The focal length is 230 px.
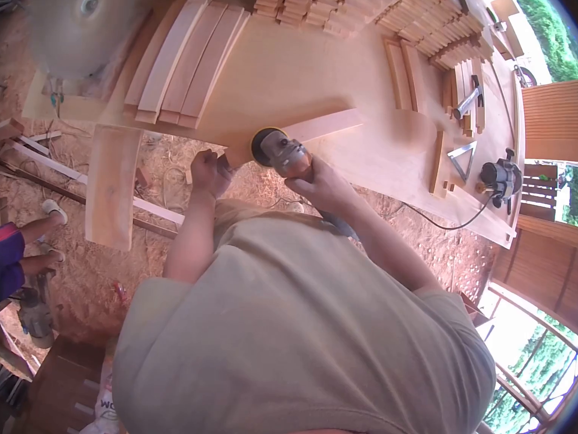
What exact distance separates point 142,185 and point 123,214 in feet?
2.54

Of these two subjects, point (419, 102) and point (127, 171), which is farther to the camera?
point (419, 102)

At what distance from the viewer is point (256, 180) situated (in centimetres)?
131.0

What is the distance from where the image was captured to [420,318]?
0.691 ft

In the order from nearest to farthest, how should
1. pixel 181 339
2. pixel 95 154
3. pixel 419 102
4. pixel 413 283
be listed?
1. pixel 181 339
2. pixel 413 283
3. pixel 95 154
4. pixel 419 102

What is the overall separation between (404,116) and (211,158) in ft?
1.86

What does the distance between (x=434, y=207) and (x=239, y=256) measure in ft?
2.32

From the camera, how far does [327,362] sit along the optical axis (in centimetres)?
16.7

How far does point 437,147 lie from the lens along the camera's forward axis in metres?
0.64

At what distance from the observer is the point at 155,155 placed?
1.12 m

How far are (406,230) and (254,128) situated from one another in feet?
4.96

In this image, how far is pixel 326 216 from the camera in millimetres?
507

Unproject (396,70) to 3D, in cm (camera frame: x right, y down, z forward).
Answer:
(34.1, -43.5, 54.4)

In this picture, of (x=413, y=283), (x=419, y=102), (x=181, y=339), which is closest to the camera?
(x=181, y=339)

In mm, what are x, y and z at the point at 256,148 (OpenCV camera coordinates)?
(-69, -150, 493)

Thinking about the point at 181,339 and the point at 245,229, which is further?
the point at 245,229

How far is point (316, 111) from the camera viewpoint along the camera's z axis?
528 mm

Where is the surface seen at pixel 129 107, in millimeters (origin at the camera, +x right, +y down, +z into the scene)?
(-350, -249, 385)

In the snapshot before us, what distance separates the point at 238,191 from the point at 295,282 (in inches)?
44.10

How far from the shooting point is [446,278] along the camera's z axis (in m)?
1.88

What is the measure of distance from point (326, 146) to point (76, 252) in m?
1.59

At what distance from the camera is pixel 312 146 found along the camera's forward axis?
55.4 cm
